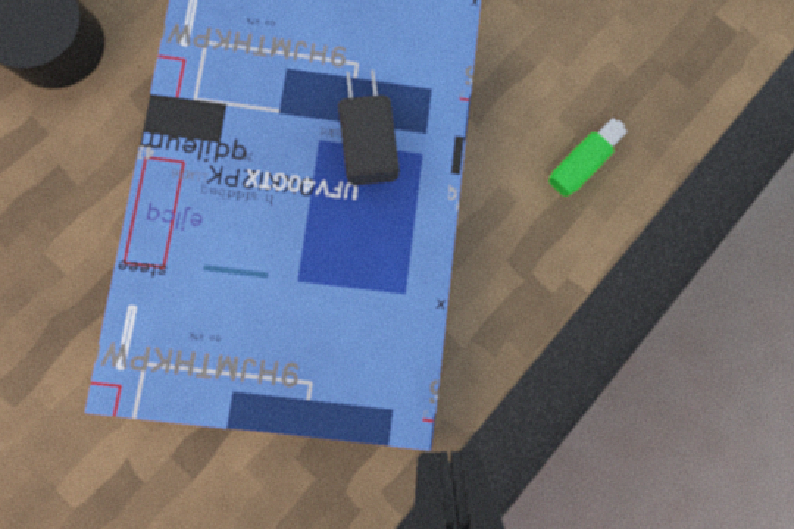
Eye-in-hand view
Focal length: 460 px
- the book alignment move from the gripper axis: Left 3 inches, then up 0 inches.
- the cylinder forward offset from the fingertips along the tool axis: 8 inches.
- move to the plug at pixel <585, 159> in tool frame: Right 4 inches, then up 1 inch, then forward 7 inches.
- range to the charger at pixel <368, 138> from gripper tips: 6 inches.
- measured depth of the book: 9 inches.
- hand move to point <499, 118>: Right 2 inches, then up 2 inches, then forward 8 inches.
